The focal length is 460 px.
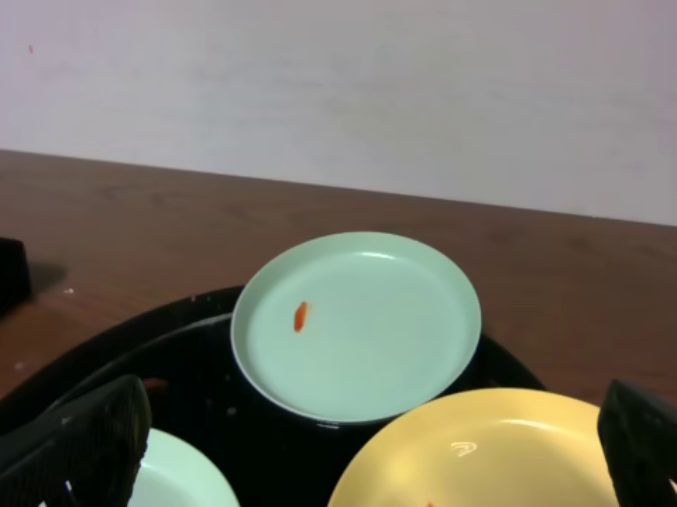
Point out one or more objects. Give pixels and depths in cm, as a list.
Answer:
- back blue plate (354, 327): 35.8 cm
- yellow plate (514, 451): 25.8 cm

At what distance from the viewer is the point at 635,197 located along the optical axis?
0.529m

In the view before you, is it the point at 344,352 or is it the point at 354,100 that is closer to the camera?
the point at 344,352

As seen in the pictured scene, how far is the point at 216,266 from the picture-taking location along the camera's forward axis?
1.550 feet

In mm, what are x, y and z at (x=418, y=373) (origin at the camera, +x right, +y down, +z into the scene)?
(56, 84, 317)

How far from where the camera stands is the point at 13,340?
382 millimetres

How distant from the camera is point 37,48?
0.668m

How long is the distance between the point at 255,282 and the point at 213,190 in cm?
30.7

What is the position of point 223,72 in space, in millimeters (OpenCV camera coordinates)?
(-148, -235, 602)

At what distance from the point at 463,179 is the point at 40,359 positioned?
478 millimetres

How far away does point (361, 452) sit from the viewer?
25.5 centimetres

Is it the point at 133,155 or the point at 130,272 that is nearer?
the point at 130,272

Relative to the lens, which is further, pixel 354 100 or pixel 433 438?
pixel 354 100

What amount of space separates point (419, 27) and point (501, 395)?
414 mm

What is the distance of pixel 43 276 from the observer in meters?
0.462

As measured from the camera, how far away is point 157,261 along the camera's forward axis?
48.5cm

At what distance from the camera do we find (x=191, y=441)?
0.290 metres

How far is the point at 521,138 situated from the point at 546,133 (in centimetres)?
2.9
